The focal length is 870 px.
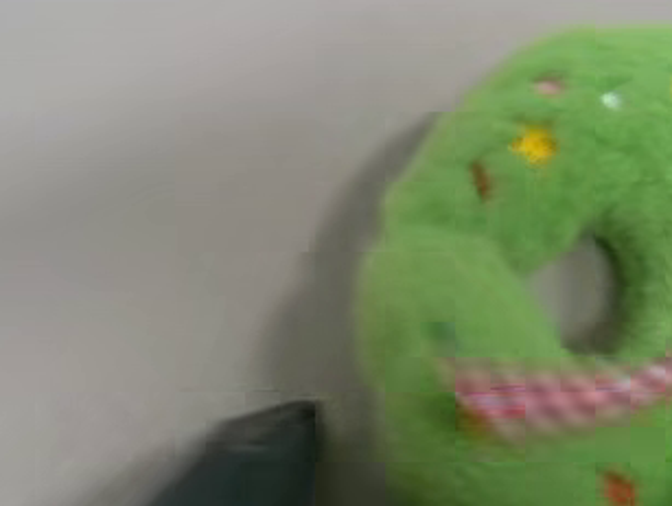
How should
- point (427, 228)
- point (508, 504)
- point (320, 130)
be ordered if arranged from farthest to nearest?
point (320, 130) → point (427, 228) → point (508, 504)

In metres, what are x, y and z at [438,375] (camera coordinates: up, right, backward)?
(-0.013, 0.011, -0.091)

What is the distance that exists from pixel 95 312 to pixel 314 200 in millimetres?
34

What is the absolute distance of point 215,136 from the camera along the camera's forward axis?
0.450 ft

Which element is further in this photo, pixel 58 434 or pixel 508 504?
pixel 58 434

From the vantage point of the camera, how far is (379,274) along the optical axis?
0.10 metres

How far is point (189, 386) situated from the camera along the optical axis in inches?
4.49

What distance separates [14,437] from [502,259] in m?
0.07

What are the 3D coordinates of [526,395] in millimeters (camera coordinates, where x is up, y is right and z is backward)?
(-14, 19, -85)

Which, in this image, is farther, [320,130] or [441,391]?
[320,130]

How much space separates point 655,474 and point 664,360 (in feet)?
0.05

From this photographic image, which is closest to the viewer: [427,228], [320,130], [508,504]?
[508,504]

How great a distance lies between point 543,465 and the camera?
0.08 meters

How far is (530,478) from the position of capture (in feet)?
0.27

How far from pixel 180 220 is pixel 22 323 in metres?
0.03

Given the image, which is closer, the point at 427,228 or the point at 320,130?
the point at 427,228

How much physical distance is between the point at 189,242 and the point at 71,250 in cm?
1.6

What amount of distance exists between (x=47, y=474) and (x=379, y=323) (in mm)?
45

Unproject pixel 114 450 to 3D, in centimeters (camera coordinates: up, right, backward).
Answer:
(-2.5, -2.7, -11.0)

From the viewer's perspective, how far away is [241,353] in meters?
0.12

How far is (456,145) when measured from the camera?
0.11 m

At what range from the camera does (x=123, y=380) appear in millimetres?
115

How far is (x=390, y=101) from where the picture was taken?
13.9cm
